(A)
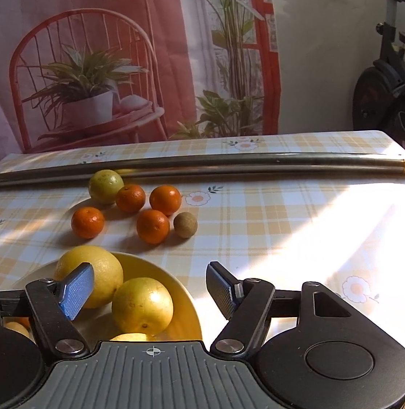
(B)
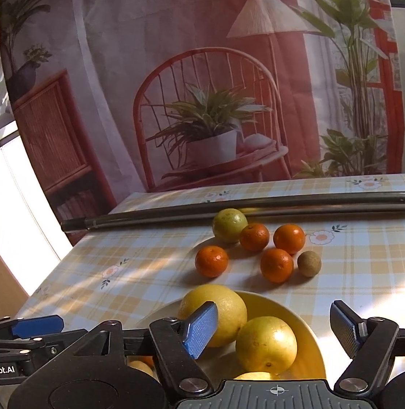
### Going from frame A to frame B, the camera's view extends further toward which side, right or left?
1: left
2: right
1

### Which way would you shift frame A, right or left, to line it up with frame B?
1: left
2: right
2

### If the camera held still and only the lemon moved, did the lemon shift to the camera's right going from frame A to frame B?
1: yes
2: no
1

